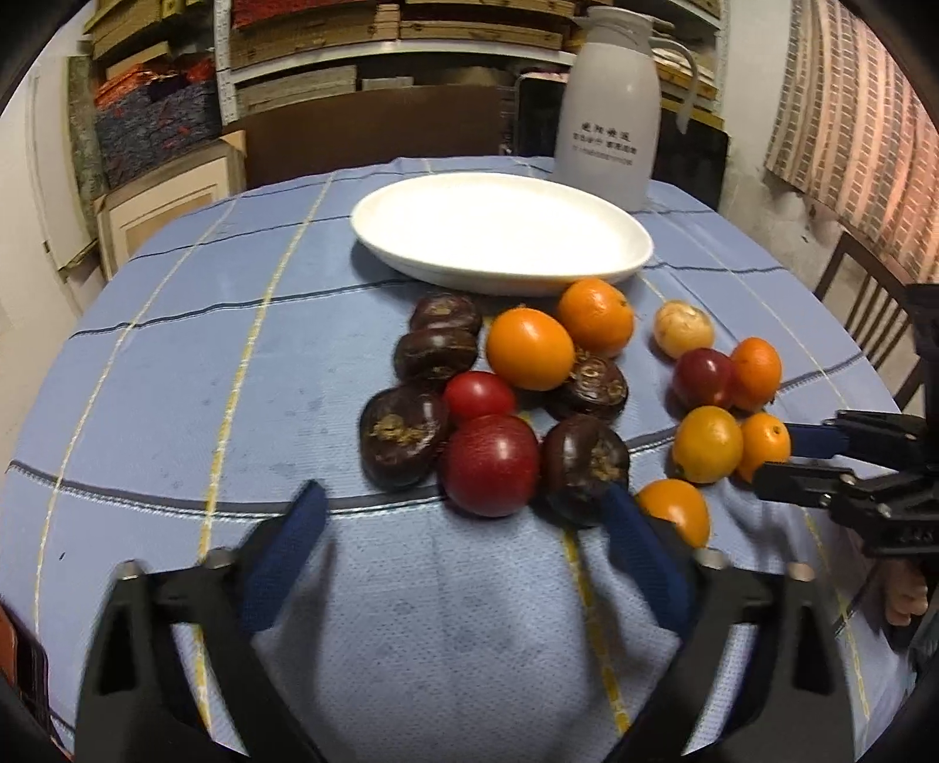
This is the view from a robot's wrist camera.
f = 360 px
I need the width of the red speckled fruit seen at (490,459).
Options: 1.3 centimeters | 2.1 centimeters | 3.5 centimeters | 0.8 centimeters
3.5 centimeters
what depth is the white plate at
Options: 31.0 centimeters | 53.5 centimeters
31.0 centimeters
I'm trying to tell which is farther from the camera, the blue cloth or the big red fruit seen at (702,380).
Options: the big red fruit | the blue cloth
the big red fruit
